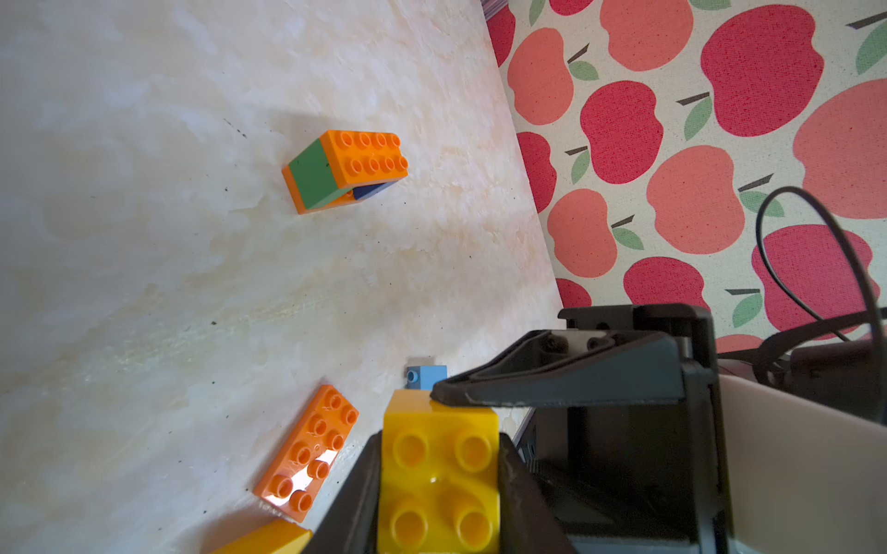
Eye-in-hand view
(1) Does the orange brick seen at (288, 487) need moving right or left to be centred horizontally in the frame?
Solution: right
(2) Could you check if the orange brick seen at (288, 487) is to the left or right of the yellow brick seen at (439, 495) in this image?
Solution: left
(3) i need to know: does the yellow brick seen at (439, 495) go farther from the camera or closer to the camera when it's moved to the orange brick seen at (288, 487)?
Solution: farther
